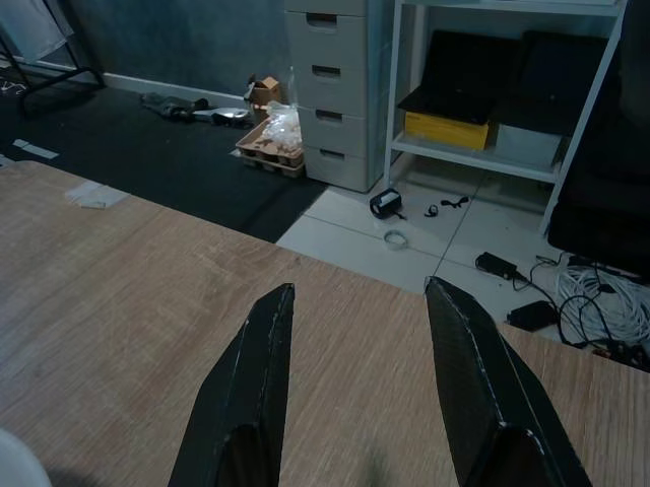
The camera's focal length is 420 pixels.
Is point (156,242) less than 690 mm from the camera?
Answer: Yes
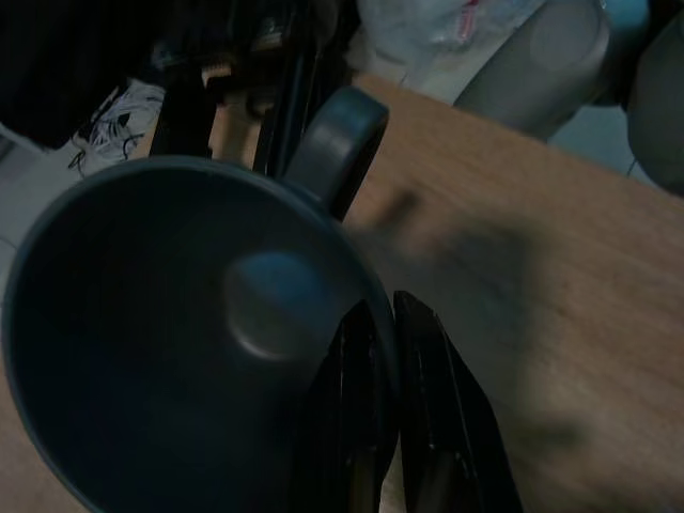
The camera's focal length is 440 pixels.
Is point (571,433) less than 500 mm from the camera?
Answer: Yes
